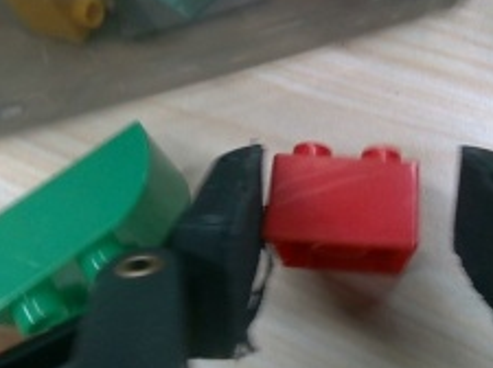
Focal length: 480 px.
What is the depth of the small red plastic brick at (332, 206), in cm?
8.8
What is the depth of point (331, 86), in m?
0.148
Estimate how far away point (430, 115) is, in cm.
14.2
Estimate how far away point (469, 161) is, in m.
0.089
